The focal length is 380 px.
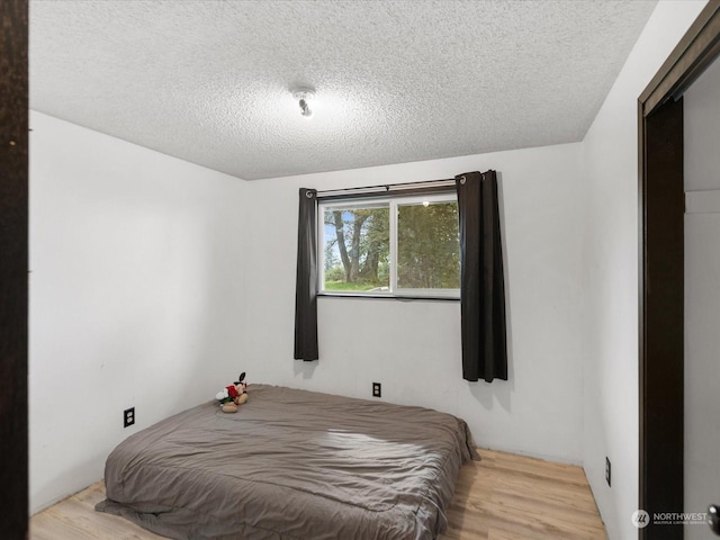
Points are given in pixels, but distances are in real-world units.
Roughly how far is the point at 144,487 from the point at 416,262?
2.42 meters

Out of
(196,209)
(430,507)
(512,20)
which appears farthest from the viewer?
(196,209)

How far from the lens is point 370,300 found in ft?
10.9

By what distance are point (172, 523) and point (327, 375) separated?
1.65 metres

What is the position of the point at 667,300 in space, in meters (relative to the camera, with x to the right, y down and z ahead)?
(1.10, 0.11, 1.33)

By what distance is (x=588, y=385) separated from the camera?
2.50 metres

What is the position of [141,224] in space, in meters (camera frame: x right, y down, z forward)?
(-1.65, -0.34, 2.82)

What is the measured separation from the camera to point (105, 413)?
2574 mm

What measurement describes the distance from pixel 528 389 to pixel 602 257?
1.21m

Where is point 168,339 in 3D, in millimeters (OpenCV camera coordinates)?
(-1551, 560, 3033)

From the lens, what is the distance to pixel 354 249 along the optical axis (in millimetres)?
3533

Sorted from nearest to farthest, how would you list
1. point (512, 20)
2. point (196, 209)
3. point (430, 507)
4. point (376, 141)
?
point (512, 20) → point (430, 507) → point (376, 141) → point (196, 209)

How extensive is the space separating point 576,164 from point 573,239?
1.75ft

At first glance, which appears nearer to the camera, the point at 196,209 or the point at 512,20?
the point at 512,20

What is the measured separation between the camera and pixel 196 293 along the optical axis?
330cm

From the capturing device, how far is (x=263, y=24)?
55.9 inches

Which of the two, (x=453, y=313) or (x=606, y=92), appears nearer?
(x=606, y=92)

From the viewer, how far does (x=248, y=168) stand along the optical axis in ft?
11.2

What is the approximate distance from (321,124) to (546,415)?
8.54 feet

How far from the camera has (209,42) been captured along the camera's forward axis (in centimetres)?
153

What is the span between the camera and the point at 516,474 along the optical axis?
2.56 m

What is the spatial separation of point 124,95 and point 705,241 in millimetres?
2695
